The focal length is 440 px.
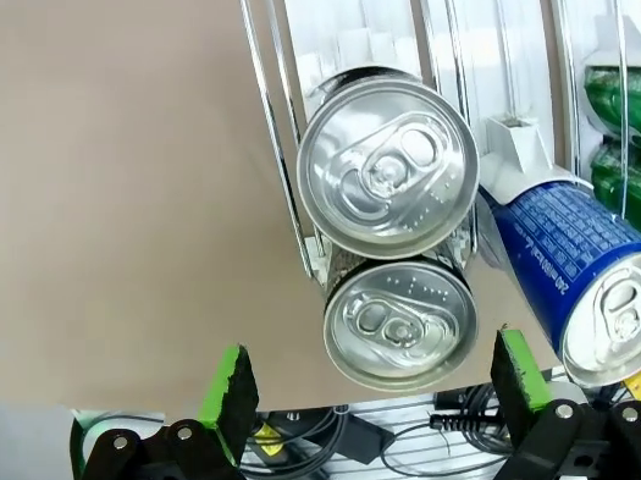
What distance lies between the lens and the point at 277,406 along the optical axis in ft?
1.086

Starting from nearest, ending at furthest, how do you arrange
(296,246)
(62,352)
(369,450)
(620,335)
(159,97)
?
(620,335) < (159,97) < (296,246) < (62,352) < (369,450)

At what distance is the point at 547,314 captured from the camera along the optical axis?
134 millimetres

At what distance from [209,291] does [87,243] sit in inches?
3.77

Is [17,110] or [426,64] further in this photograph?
[17,110]

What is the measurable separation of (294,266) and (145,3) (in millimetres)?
187

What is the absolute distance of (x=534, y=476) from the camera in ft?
0.254

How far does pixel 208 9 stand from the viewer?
0.219 m

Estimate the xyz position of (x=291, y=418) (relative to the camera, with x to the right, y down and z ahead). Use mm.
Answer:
(-38, 218, 510)

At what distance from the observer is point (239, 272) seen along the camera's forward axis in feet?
0.931

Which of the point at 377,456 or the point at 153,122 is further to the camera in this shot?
the point at 377,456

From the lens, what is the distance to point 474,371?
0.305 metres

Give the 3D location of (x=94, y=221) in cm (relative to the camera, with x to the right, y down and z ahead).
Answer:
(-15.5, -1.3, 27.6)

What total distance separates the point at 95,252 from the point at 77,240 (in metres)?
0.017

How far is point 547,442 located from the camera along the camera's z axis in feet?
0.281

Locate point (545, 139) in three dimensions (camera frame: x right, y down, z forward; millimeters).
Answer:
(130, -59, 228)

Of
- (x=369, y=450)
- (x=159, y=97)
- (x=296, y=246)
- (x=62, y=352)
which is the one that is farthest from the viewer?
(x=369, y=450)

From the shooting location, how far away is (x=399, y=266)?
0.441ft

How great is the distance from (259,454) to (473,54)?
1.692 feet

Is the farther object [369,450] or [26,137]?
[369,450]

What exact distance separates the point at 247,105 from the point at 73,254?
0.169m

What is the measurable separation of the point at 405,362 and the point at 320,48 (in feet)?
0.538

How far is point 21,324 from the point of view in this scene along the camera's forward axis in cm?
31.9
